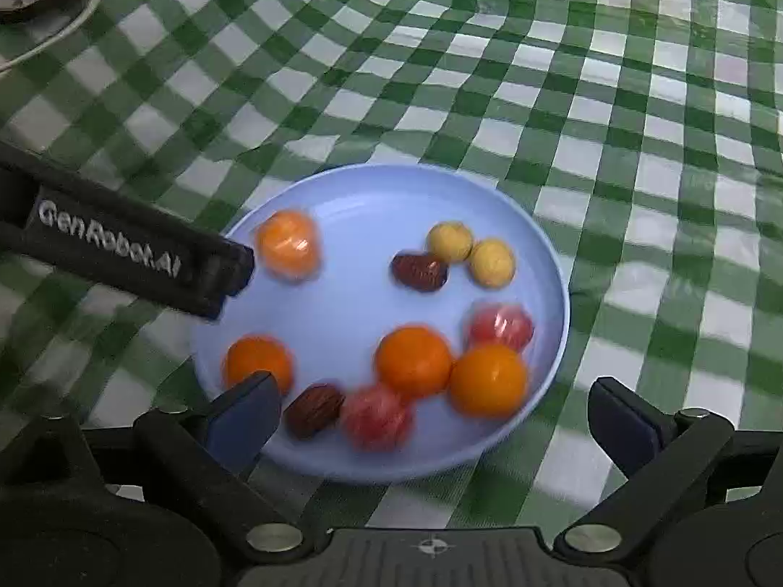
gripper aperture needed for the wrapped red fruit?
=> 3.3 cm
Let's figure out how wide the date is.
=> 2.0 cm
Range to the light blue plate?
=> 29.3 cm
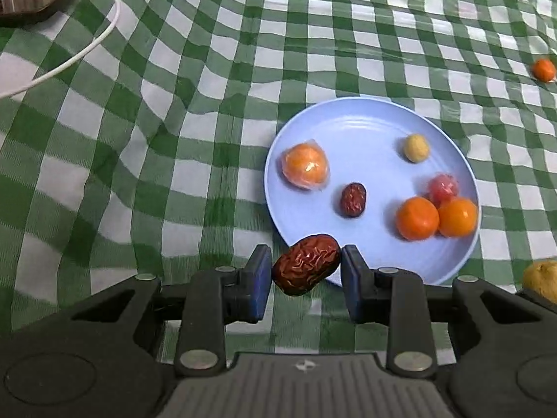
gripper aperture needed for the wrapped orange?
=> 3.9 cm
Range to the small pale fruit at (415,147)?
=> 33.9 cm
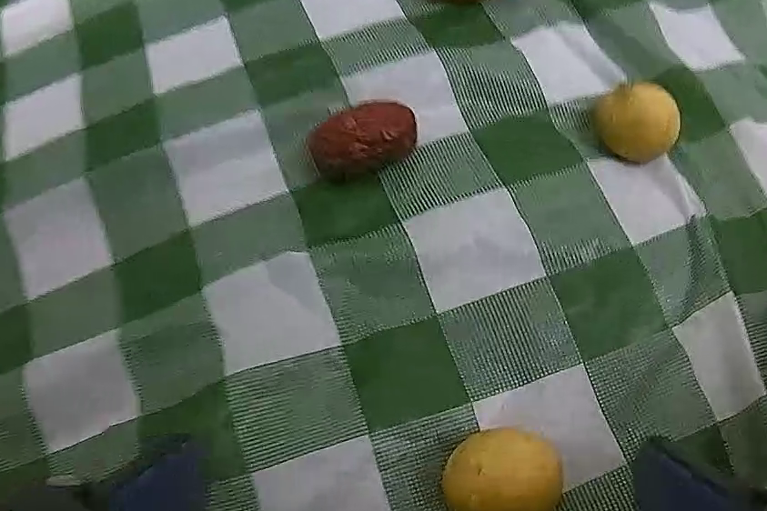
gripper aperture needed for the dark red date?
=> 2.1 cm
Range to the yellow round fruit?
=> 14.6 cm
